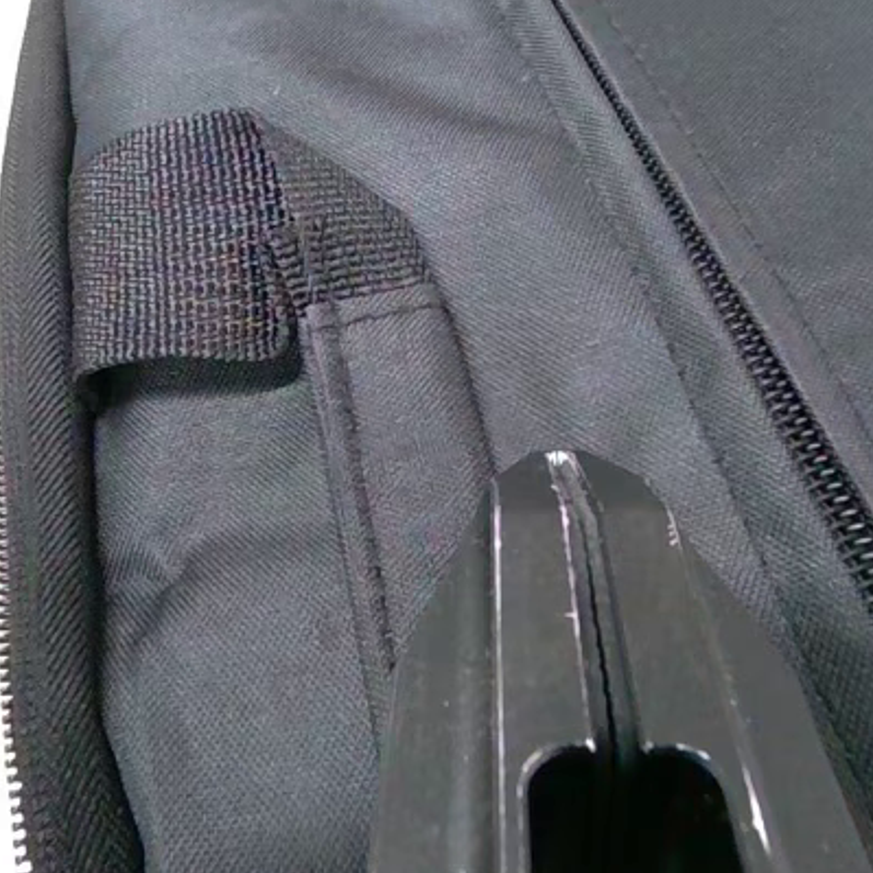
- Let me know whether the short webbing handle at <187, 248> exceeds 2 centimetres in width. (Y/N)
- Y.
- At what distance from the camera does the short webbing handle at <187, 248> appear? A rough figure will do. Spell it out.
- Twelve centimetres.
